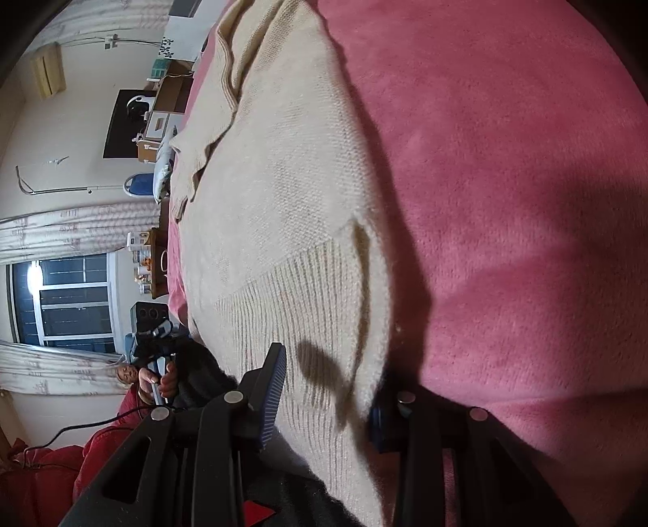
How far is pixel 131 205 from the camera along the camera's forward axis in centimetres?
151.7

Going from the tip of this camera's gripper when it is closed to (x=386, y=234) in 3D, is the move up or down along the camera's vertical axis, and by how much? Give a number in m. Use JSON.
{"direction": "up", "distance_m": 0.054}

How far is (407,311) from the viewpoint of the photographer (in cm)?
8.7

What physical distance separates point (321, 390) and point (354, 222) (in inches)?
3.09

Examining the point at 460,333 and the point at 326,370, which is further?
the point at 326,370

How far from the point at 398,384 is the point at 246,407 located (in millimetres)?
59

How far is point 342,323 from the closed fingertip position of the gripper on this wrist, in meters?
0.036

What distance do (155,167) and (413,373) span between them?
5.900 feet

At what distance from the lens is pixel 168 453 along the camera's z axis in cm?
5.1

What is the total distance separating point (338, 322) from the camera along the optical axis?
0.102 metres

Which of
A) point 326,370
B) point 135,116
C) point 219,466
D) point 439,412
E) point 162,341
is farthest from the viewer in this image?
point 135,116

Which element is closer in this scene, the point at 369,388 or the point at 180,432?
the point at 180,432

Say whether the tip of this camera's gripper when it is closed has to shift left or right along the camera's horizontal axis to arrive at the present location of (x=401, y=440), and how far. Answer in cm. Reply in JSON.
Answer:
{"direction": "right", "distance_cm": 2.5}

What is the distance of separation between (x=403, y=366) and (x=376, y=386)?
0.013 metres

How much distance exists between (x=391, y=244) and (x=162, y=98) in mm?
2379

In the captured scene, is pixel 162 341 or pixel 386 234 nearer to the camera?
pixel 386 234

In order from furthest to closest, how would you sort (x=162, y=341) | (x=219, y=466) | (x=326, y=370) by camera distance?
(x=162, y=341) → (x=326, y=370) → (x=219, y=466)

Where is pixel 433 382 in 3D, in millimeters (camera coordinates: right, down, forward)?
(42, 37, 81)

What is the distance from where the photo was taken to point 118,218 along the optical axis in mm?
1442

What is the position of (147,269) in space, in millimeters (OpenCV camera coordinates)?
(-1344, -102, 1623)

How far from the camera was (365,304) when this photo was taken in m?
0.093

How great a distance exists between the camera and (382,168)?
8.6 cm

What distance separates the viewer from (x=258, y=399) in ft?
0.263

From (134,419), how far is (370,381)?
427 mm

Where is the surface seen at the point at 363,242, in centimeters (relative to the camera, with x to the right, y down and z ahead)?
(1.7, -1.5, 9.1)

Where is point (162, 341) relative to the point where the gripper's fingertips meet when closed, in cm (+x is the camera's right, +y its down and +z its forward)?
(-27.0, 6.6, 23.1)

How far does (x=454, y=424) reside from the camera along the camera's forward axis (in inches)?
2.51
